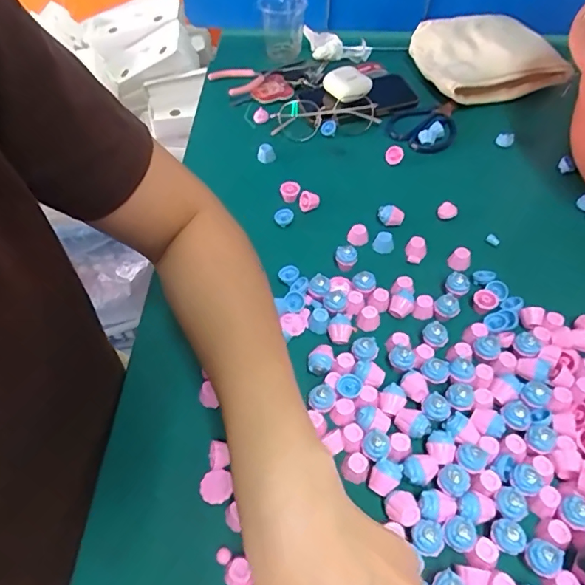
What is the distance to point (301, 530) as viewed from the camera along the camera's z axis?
0.700 ft

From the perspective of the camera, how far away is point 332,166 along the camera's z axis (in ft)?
1.849

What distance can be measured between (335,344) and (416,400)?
0.257 ft

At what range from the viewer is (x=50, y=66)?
23.9cm

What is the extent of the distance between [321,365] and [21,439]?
20.8 cm

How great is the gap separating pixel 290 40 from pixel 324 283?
448mm

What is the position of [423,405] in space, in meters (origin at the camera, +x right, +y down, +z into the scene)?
(0.097, 0.084, 0.360)

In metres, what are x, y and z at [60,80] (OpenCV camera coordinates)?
(-0.117, -0.107, 0.244)

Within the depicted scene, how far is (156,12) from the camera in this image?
0.921 meters

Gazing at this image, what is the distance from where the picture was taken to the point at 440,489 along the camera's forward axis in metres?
0.326

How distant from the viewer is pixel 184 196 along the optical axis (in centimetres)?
32.1

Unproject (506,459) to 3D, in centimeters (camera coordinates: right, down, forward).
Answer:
(15.0, 11.7, 33.9)

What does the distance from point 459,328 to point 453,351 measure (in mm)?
32

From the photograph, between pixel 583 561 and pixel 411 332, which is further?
pixel 411 332

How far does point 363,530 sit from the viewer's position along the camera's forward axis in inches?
8.67

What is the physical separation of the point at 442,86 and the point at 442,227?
0.745 ft

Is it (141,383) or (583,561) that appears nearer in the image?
(583,561)

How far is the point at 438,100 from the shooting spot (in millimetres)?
624

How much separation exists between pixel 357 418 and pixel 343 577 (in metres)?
0.151

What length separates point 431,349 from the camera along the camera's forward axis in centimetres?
39.0

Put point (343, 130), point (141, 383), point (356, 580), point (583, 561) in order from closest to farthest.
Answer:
point (356, 580), point (583, 561), point (141, 383), point (343, 130)

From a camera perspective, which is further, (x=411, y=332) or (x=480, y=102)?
(x=480, y=102)

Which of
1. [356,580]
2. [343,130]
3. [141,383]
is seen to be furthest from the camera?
[343,130]
